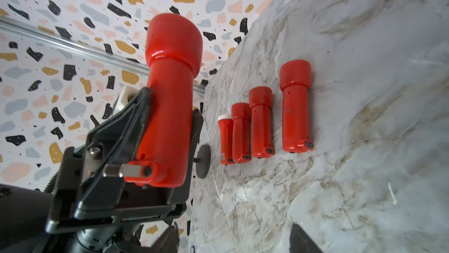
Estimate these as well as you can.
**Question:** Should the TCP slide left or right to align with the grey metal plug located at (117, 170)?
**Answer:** I'd say left.

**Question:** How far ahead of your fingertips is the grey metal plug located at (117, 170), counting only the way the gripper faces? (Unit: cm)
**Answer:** The grey metal plug located at (117, 170): 2.4 cm.

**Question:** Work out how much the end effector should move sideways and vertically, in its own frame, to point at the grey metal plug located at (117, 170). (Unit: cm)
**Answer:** Move 7.4 cm to the left and 2.2 cm up.

